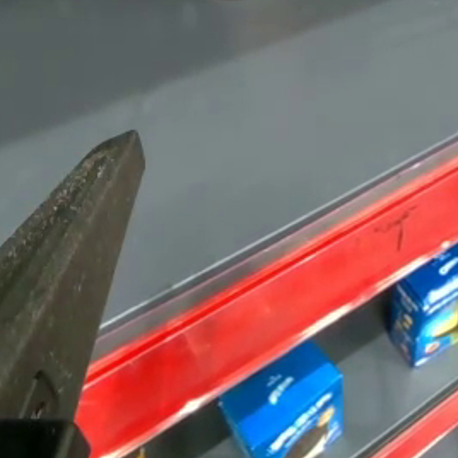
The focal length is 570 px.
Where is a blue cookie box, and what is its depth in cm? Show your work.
Pixel: (279, 400)
Endpoints: (238, 443), (340, 378)
Span in the image = sqrt((340 - 238)**2 + (443 - 378)**2) = 121 px
True span ~ 9.3 cm
Distance = focal length * true span / span in the image = 570 * 9.3 / 121 = 43.8 cm
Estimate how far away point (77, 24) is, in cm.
32.4
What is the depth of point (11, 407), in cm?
7.3
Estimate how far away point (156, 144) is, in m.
0.258
